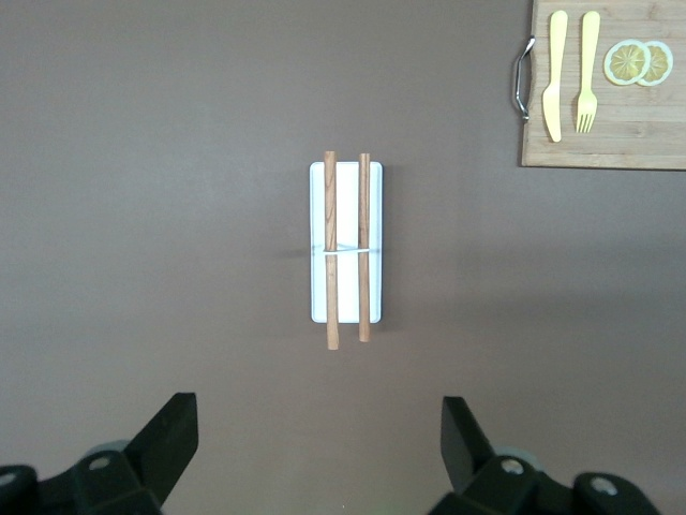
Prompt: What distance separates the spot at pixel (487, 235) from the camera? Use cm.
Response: ~62.0 centimetres

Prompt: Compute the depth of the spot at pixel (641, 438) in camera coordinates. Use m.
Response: ~0.653 metres

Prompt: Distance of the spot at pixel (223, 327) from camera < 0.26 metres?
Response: no

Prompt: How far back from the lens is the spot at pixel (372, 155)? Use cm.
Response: ~60.9 centimetres

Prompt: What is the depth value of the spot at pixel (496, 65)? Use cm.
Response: ~58.9 centimetres

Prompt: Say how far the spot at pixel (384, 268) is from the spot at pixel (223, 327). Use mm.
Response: ~266 millimetres

